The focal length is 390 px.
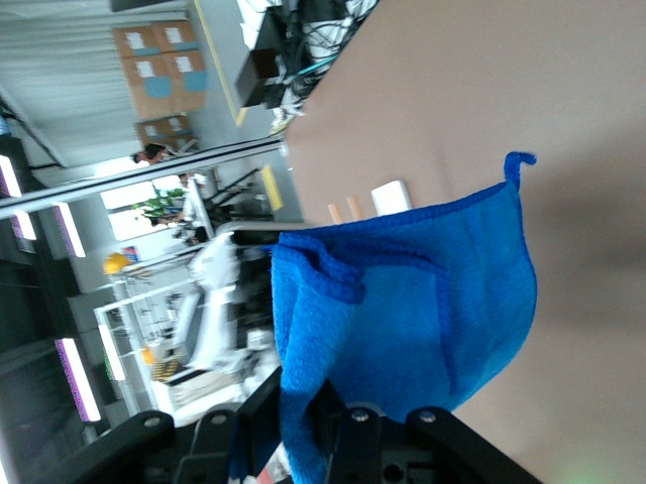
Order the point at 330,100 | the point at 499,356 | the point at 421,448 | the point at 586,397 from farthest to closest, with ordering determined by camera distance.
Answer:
the point at 330,100 → the point at 586,397 → the point at 499,356 → the point at 421,448

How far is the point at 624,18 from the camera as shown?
38.3cm

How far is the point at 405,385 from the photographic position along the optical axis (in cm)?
15.2

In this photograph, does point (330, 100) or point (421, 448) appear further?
point (330, 100)

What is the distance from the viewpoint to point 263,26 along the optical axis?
3.506 feet

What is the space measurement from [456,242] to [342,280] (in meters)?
0.068

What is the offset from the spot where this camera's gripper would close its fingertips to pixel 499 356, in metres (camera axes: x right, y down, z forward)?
(0.091, -0.007, 0.016)

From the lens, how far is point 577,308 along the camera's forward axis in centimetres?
51.9

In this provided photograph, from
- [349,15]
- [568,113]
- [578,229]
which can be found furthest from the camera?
[349,15]

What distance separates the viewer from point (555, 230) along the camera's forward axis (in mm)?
516

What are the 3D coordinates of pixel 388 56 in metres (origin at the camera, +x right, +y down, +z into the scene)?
(0.115, -0.343, 0.714)

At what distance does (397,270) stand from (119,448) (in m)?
0.101

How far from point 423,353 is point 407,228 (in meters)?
0.050

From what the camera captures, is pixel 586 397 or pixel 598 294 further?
pixel 586 397

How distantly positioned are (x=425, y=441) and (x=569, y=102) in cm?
48.6

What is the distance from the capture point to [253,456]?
0.093 metres

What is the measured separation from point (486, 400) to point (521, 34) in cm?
63.7

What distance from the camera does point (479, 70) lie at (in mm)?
547

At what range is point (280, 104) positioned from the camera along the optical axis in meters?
1.134

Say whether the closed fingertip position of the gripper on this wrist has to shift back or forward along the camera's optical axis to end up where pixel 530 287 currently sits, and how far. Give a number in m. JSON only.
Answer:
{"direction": "forward", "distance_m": 0.026}

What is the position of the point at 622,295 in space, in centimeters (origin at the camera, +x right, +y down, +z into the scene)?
(35.5, 6.3, 46.3)

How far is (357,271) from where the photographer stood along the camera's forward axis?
113 mm

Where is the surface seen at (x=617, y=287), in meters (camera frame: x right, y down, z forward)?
(0.351, 0.053, 0.465)

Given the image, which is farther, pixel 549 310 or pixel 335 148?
pixel 335 148

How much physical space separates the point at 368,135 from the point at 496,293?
2.366 feet

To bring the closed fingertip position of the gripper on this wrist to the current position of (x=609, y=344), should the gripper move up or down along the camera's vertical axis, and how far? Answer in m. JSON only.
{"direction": "down", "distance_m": 0.069}

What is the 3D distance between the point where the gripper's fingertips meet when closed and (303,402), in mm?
45
